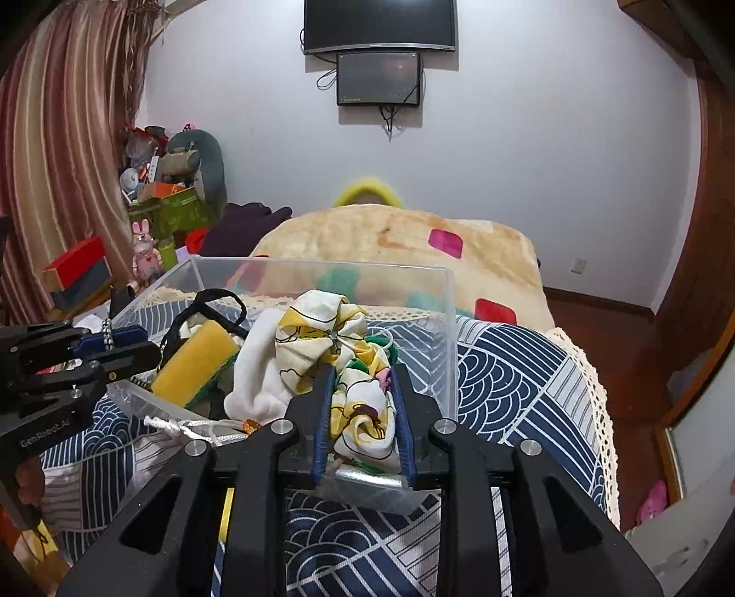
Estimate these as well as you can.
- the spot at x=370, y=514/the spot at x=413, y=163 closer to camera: The spot at x=370, y=514
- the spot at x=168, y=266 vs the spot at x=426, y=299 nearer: The spot at x=426, y=299
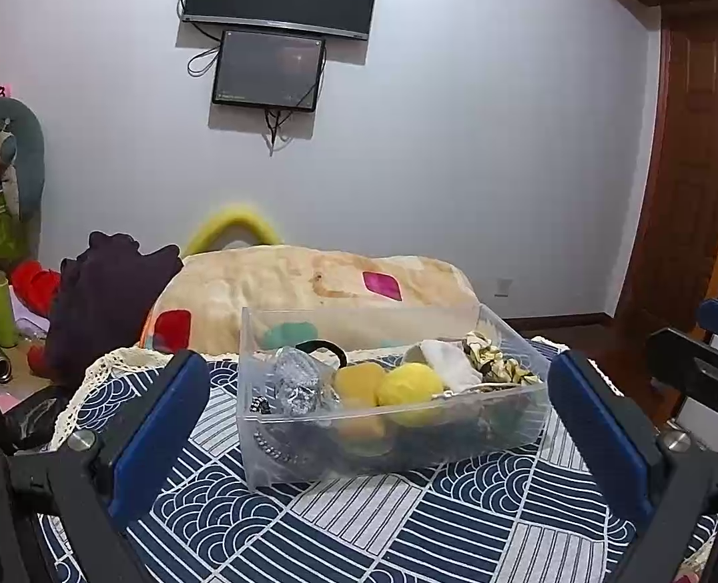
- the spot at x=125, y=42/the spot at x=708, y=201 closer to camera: The spot at x=125, y=42
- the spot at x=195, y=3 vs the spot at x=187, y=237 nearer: The spot at x=195, y=3
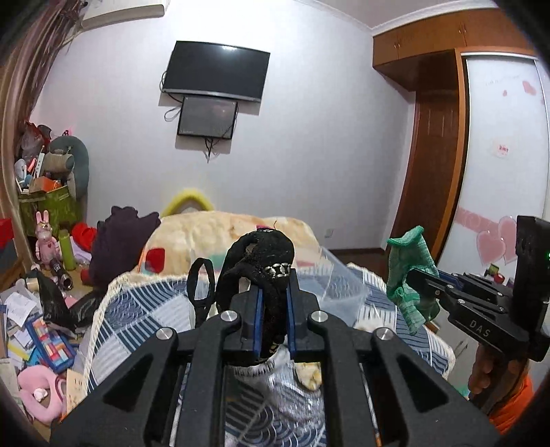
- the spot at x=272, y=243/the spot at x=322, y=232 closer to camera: The spot at x=272, y=243
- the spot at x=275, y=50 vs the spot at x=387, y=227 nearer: The spot at x=275, y=50
